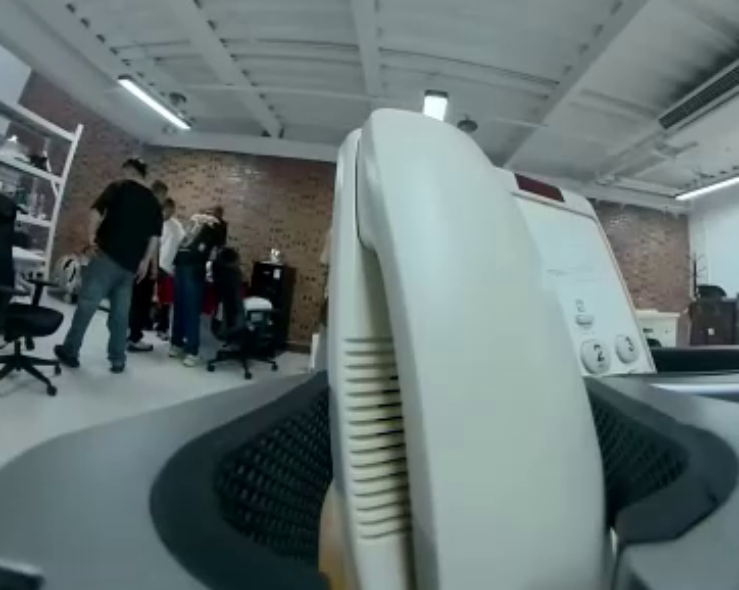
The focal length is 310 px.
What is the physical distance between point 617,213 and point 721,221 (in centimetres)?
168.0

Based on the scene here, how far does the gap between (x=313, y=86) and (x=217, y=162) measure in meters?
2.01

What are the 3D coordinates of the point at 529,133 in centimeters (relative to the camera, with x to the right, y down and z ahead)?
(155.3, -159.1, 247.3)

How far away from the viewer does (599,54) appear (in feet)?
3.95

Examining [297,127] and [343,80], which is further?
[297,127]

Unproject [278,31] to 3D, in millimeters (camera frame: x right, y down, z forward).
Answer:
(-845, -1930, 1877)

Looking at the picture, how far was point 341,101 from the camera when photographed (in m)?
2.74

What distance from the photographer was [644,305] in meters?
3.15

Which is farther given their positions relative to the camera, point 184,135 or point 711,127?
point 184,135

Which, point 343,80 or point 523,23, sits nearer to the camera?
point 523,23

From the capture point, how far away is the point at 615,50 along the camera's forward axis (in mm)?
1107

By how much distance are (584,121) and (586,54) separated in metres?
1.00

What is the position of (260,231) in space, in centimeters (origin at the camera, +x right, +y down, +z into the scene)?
(-136.6, -73.2, 383.5)

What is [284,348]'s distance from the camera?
3.76 m

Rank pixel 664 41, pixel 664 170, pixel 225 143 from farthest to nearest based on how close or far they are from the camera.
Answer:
1. pixel 225 143
2. pixel 664 170
3. pixel 664 41

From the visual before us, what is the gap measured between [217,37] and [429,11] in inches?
71.70

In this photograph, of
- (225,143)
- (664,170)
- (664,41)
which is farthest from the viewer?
(225,143)

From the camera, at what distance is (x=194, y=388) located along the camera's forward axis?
2425mm

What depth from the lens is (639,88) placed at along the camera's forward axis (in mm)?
1449

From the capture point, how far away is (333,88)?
100.84 inches

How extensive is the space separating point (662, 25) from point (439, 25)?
1.54 meters

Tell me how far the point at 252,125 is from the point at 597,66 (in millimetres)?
3819

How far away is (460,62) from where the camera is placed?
1843 millimetres
